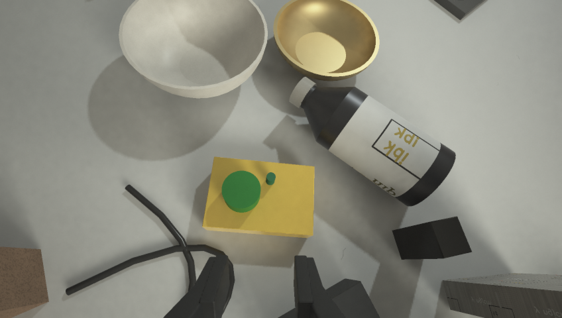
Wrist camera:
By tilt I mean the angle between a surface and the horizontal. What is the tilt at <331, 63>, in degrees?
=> 0
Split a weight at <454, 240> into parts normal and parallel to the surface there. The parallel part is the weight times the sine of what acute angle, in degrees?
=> 0
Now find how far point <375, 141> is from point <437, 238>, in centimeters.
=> 8.9
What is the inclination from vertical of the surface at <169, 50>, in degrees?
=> 52
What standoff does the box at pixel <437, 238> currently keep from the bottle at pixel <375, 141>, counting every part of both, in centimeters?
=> 1.7
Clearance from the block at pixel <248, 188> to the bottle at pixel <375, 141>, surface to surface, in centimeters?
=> 2.4
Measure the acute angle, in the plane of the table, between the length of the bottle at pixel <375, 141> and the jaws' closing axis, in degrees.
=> 37
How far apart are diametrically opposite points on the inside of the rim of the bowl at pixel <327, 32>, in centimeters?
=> 11.6
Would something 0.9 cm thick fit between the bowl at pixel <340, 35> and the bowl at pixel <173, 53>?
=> Yes
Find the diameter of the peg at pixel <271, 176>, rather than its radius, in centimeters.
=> 0.8
